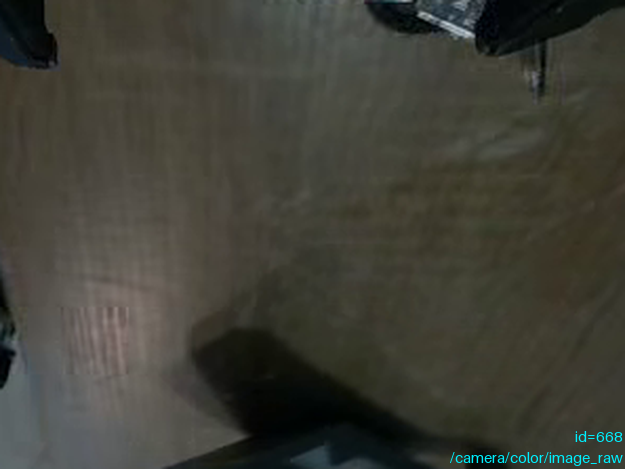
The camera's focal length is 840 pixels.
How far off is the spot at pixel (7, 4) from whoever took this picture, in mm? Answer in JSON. {"result_mm": 82}
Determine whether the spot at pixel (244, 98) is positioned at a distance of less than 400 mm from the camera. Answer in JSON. {"result": true}
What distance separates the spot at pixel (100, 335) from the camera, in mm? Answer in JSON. {"result_mm": 258}
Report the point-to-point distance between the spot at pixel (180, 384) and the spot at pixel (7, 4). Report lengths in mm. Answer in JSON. {"result_mm": 212}
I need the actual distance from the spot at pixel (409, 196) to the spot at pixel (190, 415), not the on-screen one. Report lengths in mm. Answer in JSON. {"result_mm": 134}
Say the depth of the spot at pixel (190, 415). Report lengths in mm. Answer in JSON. {"result_mm": 297}
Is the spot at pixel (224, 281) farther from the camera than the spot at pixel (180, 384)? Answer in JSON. {"result": false}
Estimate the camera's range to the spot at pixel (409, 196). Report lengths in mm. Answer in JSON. {"result_mm": 205}
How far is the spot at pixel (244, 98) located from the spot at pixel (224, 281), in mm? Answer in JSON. {"result_mm": 70}
